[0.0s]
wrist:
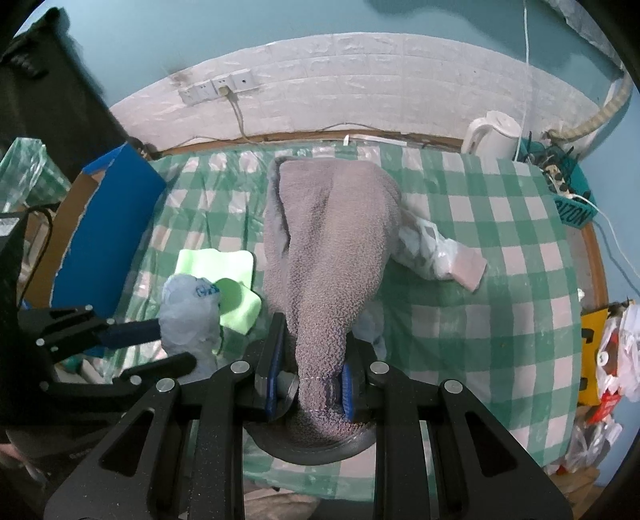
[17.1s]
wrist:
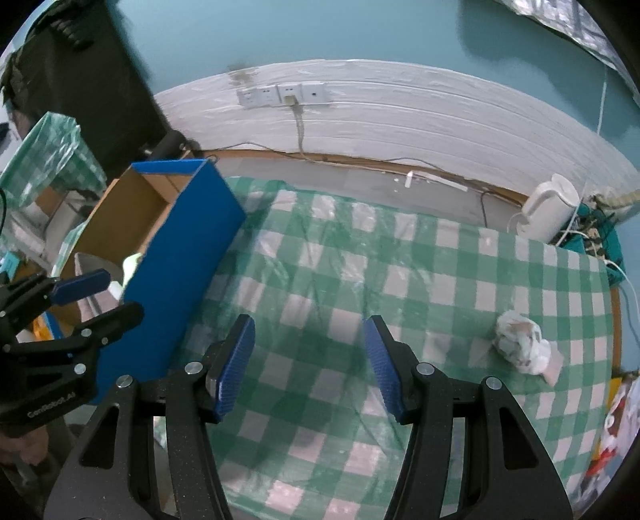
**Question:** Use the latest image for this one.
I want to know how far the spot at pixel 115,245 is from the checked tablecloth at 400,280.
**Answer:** About 17.8 inches, straight-line.

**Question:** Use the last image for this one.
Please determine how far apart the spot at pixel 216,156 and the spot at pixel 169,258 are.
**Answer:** Looks like 40.4 inches.

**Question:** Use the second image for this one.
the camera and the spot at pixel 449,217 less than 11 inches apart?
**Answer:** No.

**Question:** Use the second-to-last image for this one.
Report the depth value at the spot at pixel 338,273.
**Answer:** Somewhere near 4.0 inches.

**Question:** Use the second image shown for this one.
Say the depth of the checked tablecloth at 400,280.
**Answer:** I'd estimate 10.5 inches.

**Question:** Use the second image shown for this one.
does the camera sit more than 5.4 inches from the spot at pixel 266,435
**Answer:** Yes.

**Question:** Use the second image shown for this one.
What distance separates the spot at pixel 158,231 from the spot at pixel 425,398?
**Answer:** Roughly 9.6 inches.

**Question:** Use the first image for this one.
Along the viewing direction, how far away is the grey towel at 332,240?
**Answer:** Estimated at 4.6 inches.

